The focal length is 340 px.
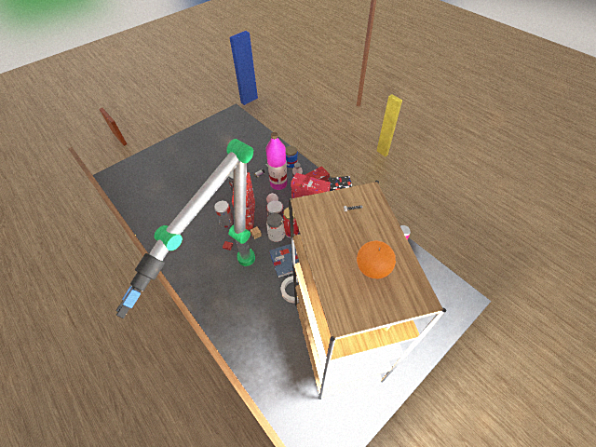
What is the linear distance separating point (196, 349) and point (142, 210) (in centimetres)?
97.8

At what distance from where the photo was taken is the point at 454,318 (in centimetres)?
130.1

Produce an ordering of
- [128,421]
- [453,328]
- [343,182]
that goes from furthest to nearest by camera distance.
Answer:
1. [128,421]
2. [343,182]
3. [453,328]

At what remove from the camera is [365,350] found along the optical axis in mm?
763

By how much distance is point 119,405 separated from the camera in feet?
6.366

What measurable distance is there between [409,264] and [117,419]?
1.990m

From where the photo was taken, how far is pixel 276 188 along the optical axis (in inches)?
66.60

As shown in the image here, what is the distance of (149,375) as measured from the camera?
203.1cm

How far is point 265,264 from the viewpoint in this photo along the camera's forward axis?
1453mm

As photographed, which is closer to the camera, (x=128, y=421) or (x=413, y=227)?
(x=128, y=421)

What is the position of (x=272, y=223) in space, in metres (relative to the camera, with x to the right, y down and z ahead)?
(-0.107, -0.002, 1.425)

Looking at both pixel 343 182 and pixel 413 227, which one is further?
pixel 413 227

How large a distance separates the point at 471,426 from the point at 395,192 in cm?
168.4

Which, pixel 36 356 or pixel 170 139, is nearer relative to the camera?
pixel 170 139

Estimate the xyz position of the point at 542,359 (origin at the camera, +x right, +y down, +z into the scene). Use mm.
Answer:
(1466, 818, 2044)

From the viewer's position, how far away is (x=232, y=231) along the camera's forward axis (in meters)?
1.289

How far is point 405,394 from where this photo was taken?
115.0 cm

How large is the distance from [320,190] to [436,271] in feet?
1.926

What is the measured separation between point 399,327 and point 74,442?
2018 mm

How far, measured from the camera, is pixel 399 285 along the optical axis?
0.681 metres

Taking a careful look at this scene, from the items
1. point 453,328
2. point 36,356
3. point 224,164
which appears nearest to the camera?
point 224,164

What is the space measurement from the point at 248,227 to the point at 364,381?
0.789 m

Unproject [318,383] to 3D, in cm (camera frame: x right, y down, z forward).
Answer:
(7.2, 54.6, 116.6)
